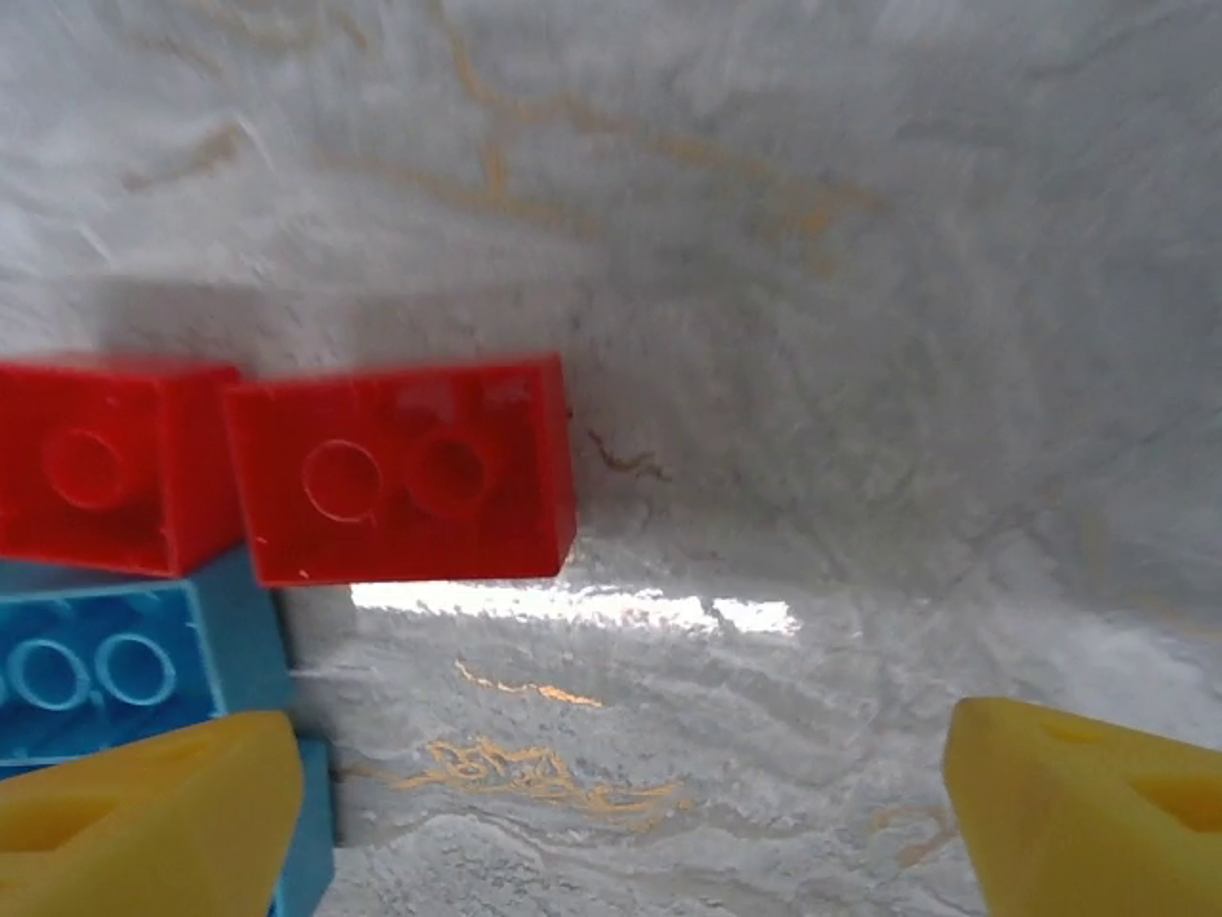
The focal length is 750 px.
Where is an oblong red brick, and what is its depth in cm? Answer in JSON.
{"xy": [401, 469], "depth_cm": 11.1}
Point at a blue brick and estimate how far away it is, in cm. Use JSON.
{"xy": [115, 669], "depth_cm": 12.4}
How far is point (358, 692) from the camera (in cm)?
14.5
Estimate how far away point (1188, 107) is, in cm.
10.9
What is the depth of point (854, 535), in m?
0.13
